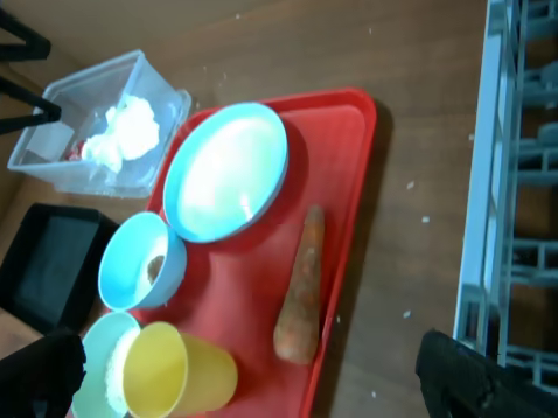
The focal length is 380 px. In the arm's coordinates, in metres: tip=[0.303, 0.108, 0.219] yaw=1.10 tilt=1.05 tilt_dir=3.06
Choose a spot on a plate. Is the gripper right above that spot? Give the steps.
Plate: at (227, 169)
Going straight down, the gripper lands at: (426, 394)
Offset right in the picture ≈ -0.183 m
Offset up in the picture ≈ 0.257 m
Picture right, in the arm's axes = (cos(yaw), sin(yaw)) = (cos(1.10), sin(1.10)) = (0.454, 0.891)
Picture up, in the arm's axes = (-sin(yaw), cos(yaw)) = (-0.891, 0.454)
Move = offset right × picture right + offset up × picture up = -0.183 × (0.454, 0.891) + 0.257 × (-0.891, 0.454) = (-0.312, -0.046) m
Goal = tip + move = (0.303, 0.108) + (-0.312, -0.046) = (-0.009, 0.062) m
Length of the move = √((-0.312)² + (-0.046)²) = 0.315 m
Lined up (within 0.02 m)? 0.315 ≥ 0.02, so no
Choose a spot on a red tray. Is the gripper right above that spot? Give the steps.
Red tray: at (222, 308)
Going straight down, the gripper lands at: (426, 394)
Offset right in the picture ≈ -0.184 m
Offset up in the picture ≈ 0.084 m
Picture right, in the arm's axes = (cos(yaw), sin(yaw)) = (cos(1.10), sin(1.10)) = (0.454, 0.891)
Picture up, in the arm's axes = (-sin(yaw), cos(yaw)) = (-0.891, 0.454)
Move = offset right × picture right + offset up × picture up = -0.184 × (0.454, 0.891) + 0.084 × (-0.891, 0.454) = (-0.158, -0.126) m
Goal = tip + move = (0.303, 0.108) + (-0.158, -0.126) = (0.145, -0.018) m
Length of the move = √((-0.158)² + (-0.126)²) = 0.202 m
Lined up (within 0.02 m)? 0.202 ≥ 0.02, so no
